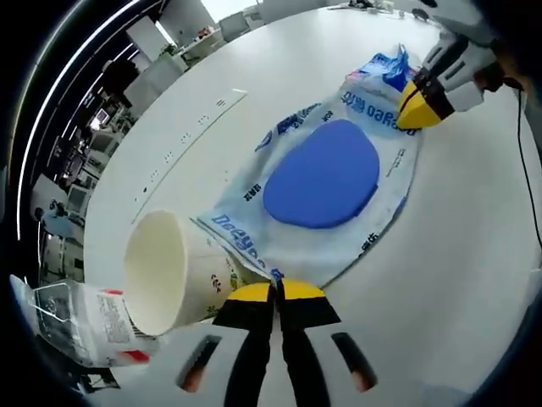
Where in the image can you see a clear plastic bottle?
(76, 323)

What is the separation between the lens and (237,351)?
0.04 metres

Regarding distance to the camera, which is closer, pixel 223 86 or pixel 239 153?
pixel 239 153

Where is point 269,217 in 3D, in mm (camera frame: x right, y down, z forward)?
(-6, 12, 138)

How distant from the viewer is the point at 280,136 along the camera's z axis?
0.17m

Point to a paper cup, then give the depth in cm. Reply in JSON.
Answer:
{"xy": [168, 271], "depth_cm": 6.9}

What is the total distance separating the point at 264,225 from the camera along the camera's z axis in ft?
0.45

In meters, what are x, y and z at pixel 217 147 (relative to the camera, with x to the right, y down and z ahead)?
(-0.077, -0.070, 0.214)

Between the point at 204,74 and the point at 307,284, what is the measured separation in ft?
1.93

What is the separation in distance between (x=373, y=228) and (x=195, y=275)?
4.58 inches

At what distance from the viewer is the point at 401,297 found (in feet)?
0.29

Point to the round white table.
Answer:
[457, 254]

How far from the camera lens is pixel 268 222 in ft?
0.45

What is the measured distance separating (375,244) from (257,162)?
11.9cm

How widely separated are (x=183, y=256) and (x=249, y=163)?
10.8 cm

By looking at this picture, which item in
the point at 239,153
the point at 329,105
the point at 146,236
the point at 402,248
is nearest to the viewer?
the point at 146,236

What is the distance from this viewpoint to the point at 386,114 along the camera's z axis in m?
0.14

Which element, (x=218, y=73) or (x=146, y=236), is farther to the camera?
(x=218, y=73)

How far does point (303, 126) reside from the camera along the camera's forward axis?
0.538ft

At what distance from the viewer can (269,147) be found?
0.16 meters
